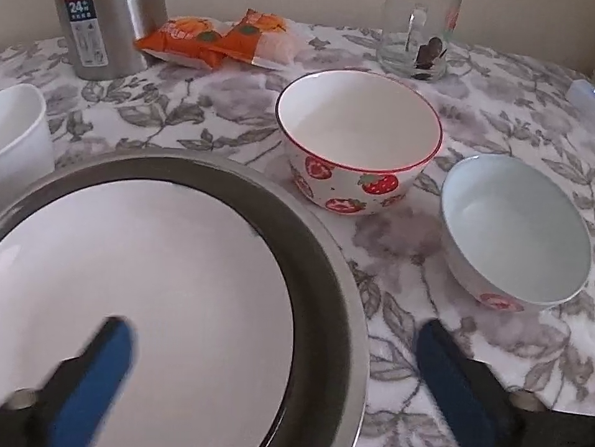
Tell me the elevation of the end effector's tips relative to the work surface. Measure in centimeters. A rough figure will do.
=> 8 cm
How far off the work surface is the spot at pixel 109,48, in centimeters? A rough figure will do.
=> 4 cm
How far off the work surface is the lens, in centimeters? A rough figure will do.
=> 21 cm
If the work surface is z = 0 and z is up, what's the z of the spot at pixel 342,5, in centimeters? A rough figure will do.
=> 2 cm
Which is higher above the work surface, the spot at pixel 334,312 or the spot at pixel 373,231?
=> the spot at pixel 334,312
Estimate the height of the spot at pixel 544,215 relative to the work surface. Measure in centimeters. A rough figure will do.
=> 3 cm
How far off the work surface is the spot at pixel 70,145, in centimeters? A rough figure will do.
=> 0 cm
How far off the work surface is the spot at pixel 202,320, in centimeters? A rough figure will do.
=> 3 cm
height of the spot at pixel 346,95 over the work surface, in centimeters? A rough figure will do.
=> 4 cm
